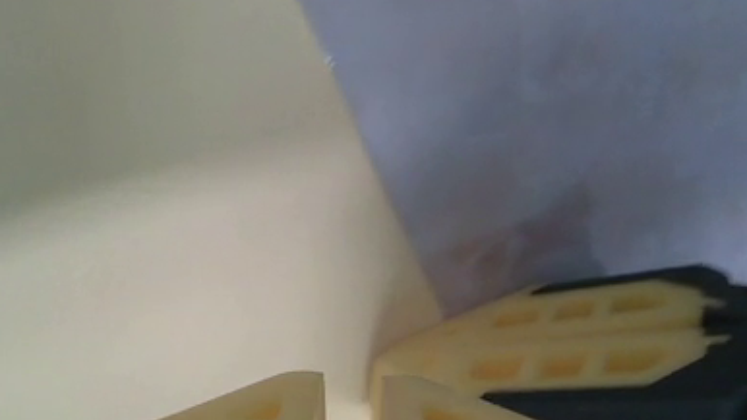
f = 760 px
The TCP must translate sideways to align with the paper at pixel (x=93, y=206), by 4 cm to the left.
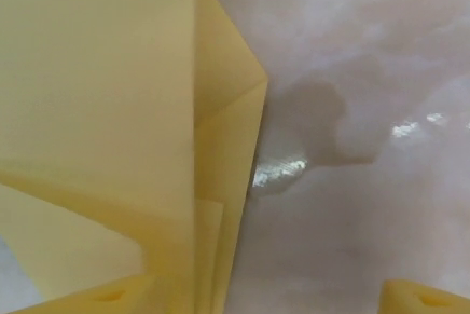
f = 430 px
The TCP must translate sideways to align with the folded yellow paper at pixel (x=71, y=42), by 6 cm to the left.
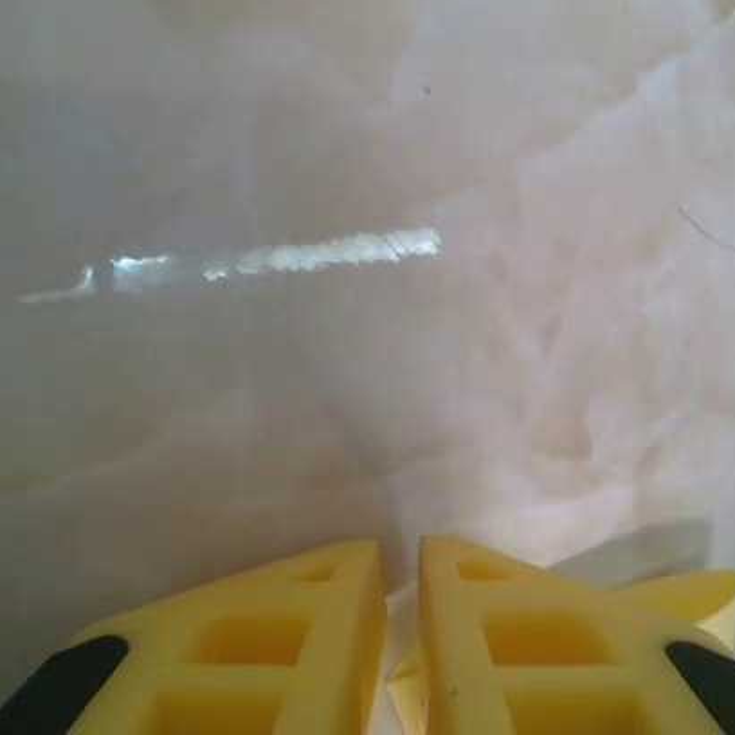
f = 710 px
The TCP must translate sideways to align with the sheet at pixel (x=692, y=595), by 5 cm to the right.
